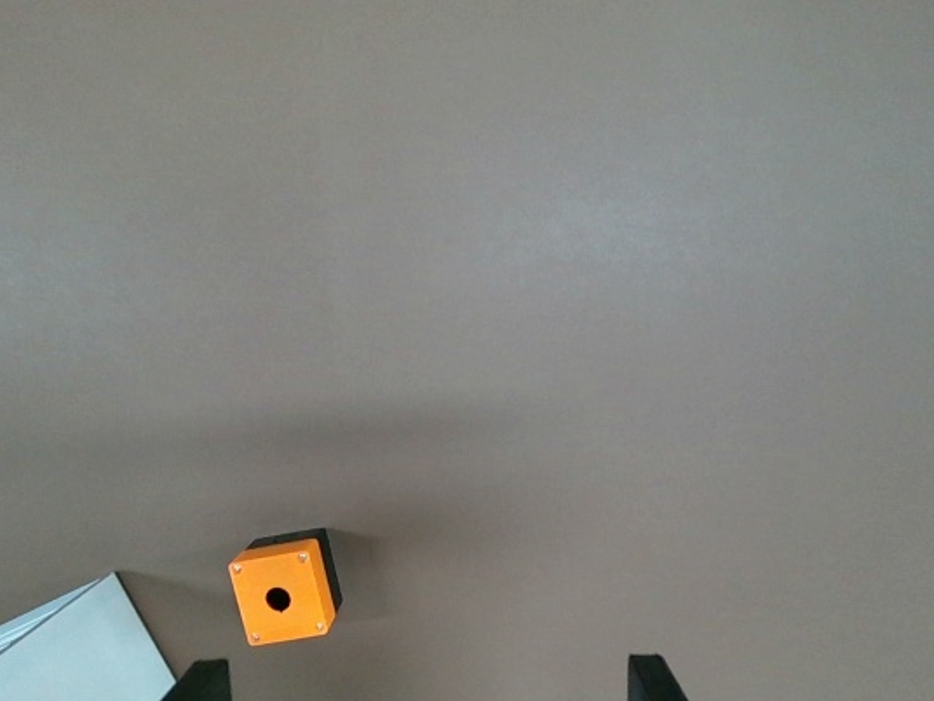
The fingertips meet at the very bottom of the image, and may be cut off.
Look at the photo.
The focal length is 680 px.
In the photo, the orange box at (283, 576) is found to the left of the gripper.
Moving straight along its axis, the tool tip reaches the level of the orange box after 0.402 m.
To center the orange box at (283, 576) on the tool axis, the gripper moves 0.149 m to the left and 0.120 m down.
